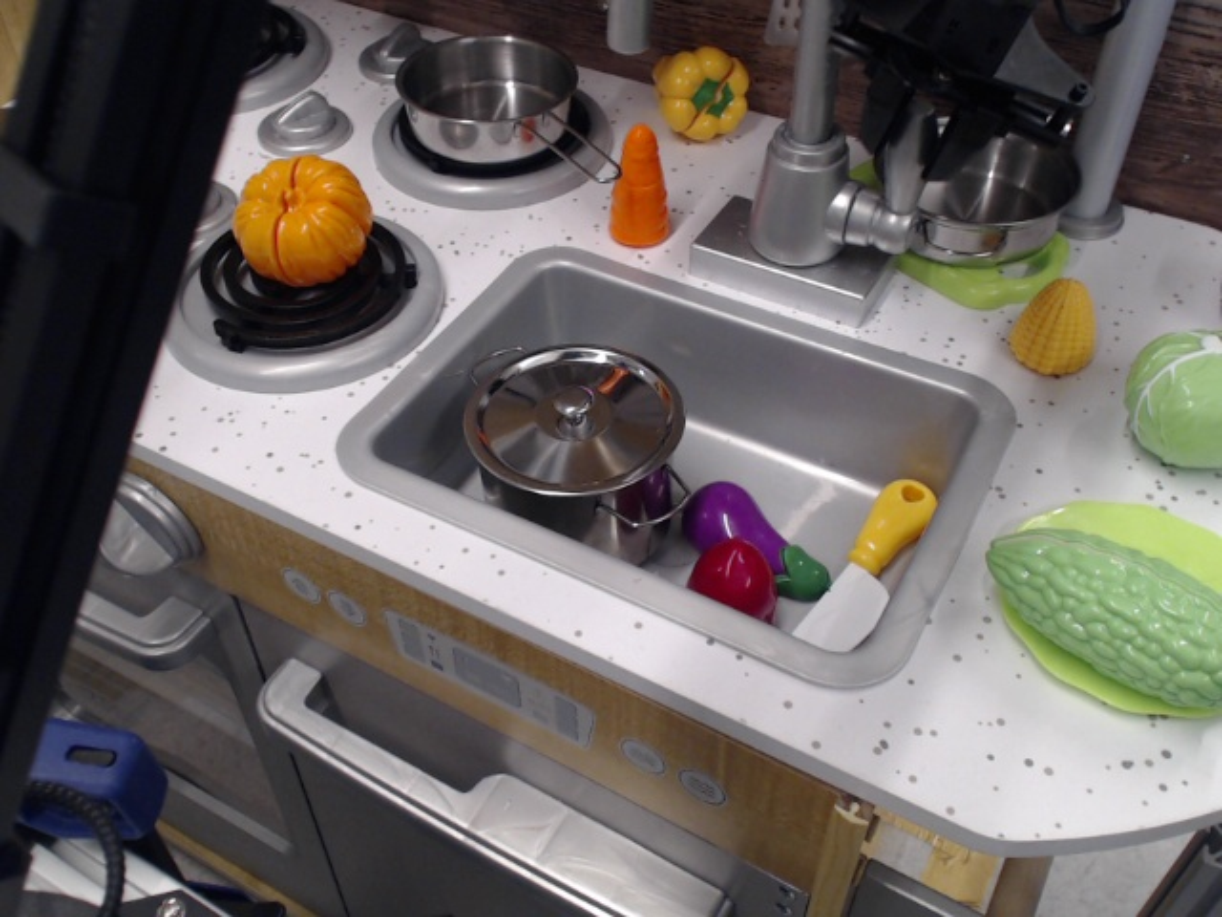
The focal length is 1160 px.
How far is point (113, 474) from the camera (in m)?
0.180
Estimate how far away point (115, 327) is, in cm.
16.8
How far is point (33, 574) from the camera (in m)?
0.178
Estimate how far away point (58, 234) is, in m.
0.155
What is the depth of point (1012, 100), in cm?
46.9
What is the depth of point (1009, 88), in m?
0.450
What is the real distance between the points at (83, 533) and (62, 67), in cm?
7.0
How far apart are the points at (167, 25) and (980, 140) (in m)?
0.389
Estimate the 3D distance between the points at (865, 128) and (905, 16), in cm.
5.4
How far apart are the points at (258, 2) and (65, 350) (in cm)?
5.5
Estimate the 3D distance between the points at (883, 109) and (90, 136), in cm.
39.4
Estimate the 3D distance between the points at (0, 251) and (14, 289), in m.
0.006
